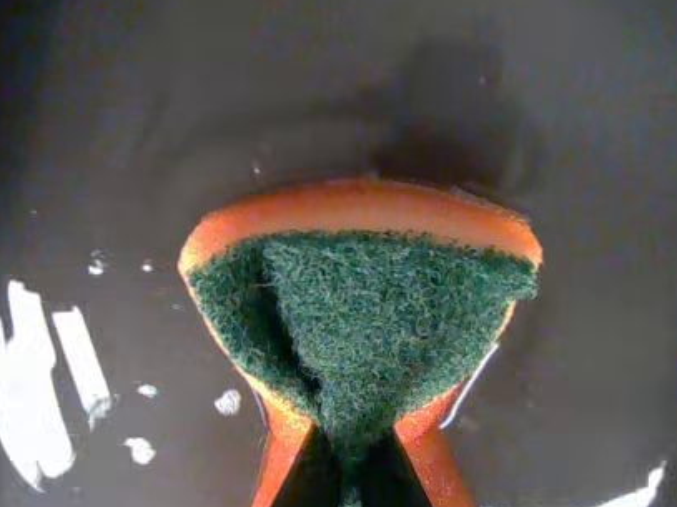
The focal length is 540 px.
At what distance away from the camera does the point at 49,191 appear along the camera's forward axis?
0.11 m

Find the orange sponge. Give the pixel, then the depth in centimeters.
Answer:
(356, 311), 9.1 centimeters

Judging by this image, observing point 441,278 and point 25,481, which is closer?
point 441,278

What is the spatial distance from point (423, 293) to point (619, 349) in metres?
0.05

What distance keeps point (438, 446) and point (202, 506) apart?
6.3 cm

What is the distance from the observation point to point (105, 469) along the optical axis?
135 mm

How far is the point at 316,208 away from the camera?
0.301 ft

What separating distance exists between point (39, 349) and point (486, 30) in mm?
120

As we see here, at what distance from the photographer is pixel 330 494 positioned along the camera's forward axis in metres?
0.07

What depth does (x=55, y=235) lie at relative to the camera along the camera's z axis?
0.12 m

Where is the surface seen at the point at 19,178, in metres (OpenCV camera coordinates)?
(-0.064, -0.015, 0.111)

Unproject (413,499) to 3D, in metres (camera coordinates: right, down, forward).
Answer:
(0.009, 0.030, 0.066)

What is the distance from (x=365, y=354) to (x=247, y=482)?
5.7 centimetres

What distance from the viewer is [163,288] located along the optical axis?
122 mm

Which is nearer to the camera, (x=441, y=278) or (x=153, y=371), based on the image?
(x=441, y=278)

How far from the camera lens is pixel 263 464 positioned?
0.12 metres

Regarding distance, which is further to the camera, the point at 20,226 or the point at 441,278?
the point at 20,226

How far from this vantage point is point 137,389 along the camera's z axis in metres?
0.13
